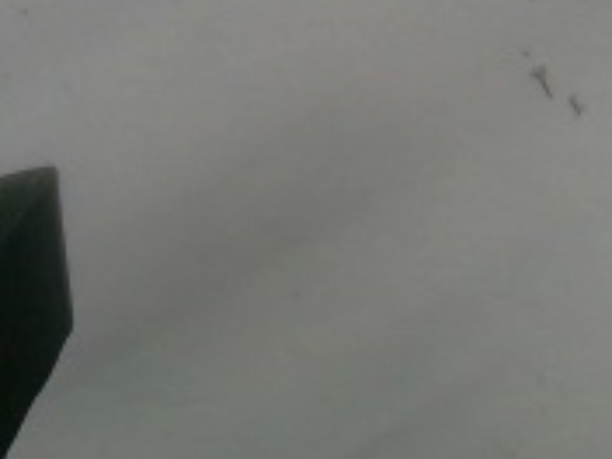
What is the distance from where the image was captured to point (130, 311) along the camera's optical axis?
17.4 centimetres

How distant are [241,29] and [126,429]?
0.095 meters

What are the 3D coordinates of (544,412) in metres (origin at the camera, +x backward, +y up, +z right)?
(-0.186, -0.043, 0.057)

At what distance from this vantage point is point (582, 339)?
183 mm

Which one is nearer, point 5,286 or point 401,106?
point 5,286

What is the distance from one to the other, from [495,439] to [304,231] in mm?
68

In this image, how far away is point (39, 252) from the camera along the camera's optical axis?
3.62 inches

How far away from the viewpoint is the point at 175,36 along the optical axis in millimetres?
164

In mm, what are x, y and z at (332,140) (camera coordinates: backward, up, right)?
(-170, 20, 6)

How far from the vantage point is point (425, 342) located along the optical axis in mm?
180

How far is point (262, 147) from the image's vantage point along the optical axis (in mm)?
170

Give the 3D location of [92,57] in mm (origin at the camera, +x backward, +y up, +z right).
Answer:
(-163, 38, -47)

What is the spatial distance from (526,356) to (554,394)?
12 millimetres

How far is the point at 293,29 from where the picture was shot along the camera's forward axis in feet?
0.543

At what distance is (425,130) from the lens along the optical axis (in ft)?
0.563

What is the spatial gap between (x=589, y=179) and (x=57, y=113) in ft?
0.402

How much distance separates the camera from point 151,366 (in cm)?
17.6

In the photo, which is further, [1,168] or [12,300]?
[1,168]

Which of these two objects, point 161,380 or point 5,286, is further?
point 161,380

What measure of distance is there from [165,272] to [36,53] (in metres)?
0.057

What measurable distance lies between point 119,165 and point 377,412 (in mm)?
83
